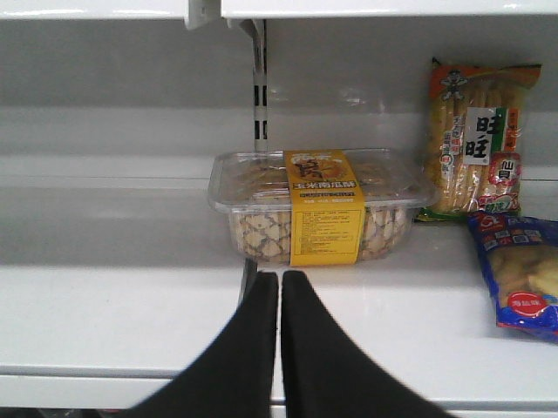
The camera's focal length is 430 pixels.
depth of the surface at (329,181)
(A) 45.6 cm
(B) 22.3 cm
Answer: A
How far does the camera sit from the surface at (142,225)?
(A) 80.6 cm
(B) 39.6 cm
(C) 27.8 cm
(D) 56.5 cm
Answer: D
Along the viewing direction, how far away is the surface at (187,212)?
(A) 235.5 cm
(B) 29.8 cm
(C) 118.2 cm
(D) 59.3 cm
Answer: D
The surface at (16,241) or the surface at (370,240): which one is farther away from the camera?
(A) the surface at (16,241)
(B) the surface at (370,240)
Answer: A
